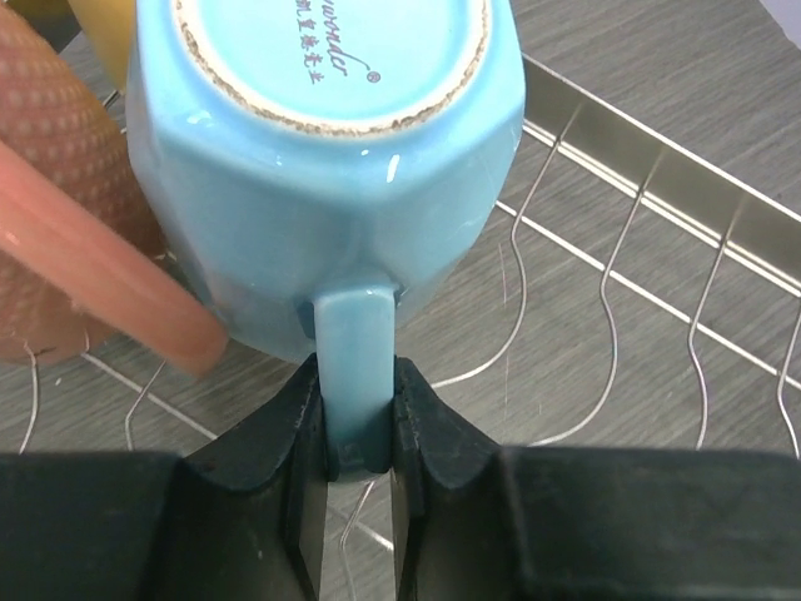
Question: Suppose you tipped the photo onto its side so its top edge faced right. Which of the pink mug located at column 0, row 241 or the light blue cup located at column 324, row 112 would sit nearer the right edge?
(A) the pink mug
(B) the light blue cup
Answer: B

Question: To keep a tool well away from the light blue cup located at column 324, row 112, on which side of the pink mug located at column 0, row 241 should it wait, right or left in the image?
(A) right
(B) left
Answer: B

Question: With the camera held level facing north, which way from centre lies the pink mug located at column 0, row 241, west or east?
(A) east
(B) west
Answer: B

